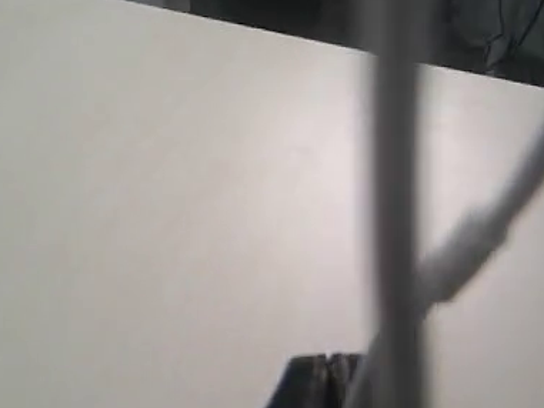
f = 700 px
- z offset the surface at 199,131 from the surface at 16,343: 6 inches.
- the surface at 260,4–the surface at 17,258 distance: 71 inches.
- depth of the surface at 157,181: 21 inches.
